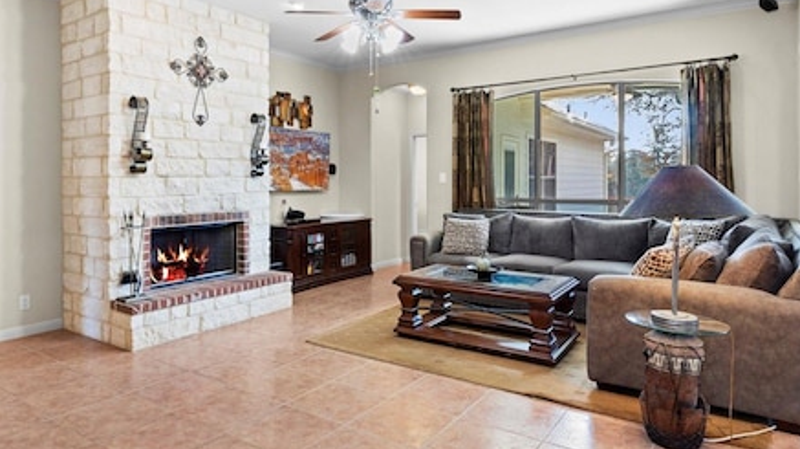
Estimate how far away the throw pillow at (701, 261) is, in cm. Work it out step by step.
Edge pixels: (681, 262), (725, 262)
Actual size ≈ 25.1 cm
Apparent size = 725 - 681 = 44 px
Focal length ≈ 540 px
Distance = focal length * actual size / apparent size = 540 * 25.1 / 44 = 308.0 cm
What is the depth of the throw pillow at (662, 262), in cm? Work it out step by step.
Edge pixels: (631, 274), (694, 246)
Actual size ≈ 41.7 cm
Apparent size = sqrt((694 - 631)^2 + (274 - 246)^2) = 69 px
Distance = focal length * actual size / apparent size = 540 * 41.7 / 69 = 326.3 cm
